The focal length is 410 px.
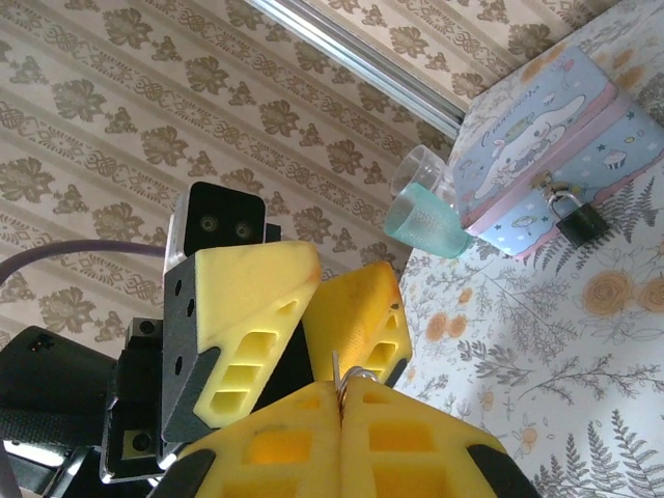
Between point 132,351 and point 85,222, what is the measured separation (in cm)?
53.1

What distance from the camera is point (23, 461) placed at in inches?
7.59

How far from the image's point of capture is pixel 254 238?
0.211m

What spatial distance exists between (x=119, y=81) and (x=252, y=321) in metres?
0.667

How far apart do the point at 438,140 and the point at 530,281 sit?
48.0cm

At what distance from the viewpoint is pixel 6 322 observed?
55.0 cm

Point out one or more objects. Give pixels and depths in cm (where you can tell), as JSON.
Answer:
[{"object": "padlock", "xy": [581, 220], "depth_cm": 35.0}, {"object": "pastel box", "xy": [540, 125], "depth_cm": 37.8}, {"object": "key", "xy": [336, 365]}, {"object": "teal cup", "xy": [425, 213], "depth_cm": 49.7}]

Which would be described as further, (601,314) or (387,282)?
(601,314)

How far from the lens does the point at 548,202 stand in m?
0.368

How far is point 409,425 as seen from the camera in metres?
0.071

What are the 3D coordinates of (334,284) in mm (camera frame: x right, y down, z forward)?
(0, 14, 162)

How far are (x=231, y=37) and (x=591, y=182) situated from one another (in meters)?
0.609

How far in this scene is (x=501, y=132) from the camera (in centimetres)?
43.3

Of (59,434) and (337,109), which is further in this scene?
(337,109)

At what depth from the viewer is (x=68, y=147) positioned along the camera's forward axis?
595mm

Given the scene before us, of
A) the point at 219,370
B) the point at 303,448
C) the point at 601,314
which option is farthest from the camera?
the point at 601,314

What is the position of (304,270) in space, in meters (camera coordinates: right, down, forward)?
(-0.009, 0.006, 0.115)

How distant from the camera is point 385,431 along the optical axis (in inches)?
2.81
